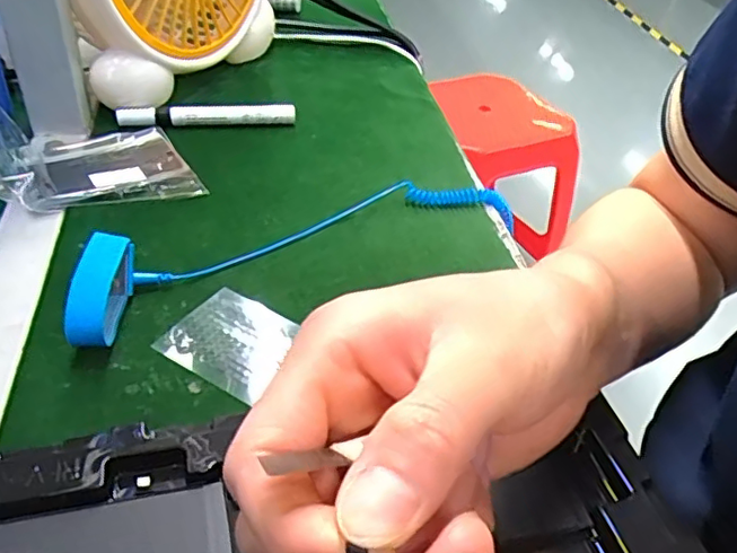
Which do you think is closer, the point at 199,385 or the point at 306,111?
the point at 199,385

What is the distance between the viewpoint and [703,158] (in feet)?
1.03

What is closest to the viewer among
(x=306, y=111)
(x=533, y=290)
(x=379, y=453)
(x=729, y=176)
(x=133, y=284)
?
(x=379, y=453)

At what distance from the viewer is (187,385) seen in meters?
0.33

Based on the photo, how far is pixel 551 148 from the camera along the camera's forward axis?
3.985ft

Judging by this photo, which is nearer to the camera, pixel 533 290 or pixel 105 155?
pixel 533 290

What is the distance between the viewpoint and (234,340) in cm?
35.3

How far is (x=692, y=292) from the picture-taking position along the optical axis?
1.096 feet

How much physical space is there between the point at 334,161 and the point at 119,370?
0.25 m

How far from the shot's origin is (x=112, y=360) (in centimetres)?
33.8

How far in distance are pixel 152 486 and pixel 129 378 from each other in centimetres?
10.2

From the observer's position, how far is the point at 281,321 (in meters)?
0.37

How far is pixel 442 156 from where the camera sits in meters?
0.53

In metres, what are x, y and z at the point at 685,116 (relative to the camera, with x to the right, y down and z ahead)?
(0.153, -0.077, 0.322)

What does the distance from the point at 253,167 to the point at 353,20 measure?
0.28m

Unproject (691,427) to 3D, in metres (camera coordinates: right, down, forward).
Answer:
(0.148, 0.069, 0.305)

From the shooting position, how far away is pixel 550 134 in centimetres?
124.7

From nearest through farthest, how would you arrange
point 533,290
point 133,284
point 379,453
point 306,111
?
1. point 379,453
2. point 533,290
3. point 133,284
4. point 306,111

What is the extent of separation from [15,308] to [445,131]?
14.09 inches

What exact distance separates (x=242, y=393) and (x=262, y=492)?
195 mm

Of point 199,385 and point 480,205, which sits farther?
point 480,205

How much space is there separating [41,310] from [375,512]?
29.3 cm

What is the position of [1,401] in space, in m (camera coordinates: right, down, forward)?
(-0.181, 0.061, 0.313)
